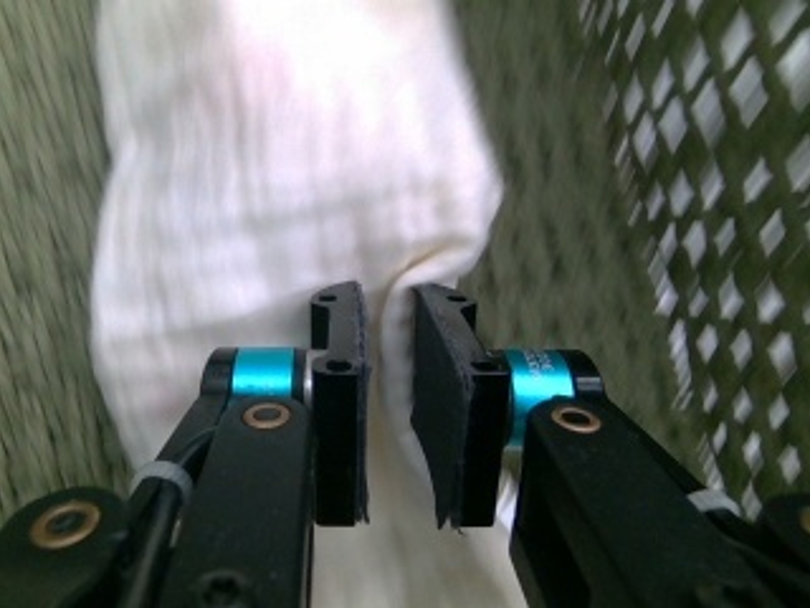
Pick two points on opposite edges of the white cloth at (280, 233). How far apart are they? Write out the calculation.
Physical size ~ 8.4 cm
Opposite edges: (99, 233), (487, 233)
Size in pixels = 487 - 99 = 388 px
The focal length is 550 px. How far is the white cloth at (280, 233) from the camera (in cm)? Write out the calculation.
Depth = focal length * physical size / size in pixels = 550 * 8.4 / 388 = 11.9 cm
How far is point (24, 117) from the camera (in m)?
0.127
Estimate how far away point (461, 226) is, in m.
0.117
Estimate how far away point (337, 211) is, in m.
0.112
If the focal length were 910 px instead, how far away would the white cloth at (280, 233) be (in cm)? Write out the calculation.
Depth = focal length * physical size / size in pixels = 910 * 8.4 / 388 = 19.7 cm
